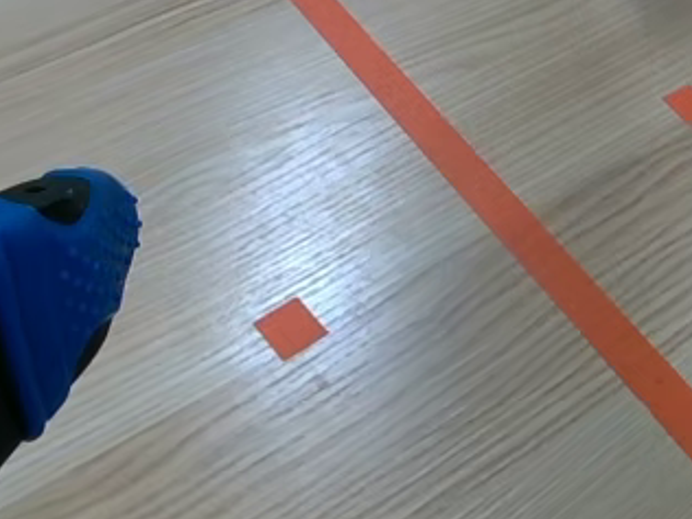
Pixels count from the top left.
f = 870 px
Say the depth of the table located at (441, 277). (in centimeters) Return JSON. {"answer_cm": 34.0}
Do you think the surface at (669, 130) or the surface at (16, 362) is closer to the camera? Return JSON. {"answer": "surface at (16, 362)"}
How far away does the surface at (463, 141) sit from the point where this was shot? (in centimeters) Return JSON. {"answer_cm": 37.2}
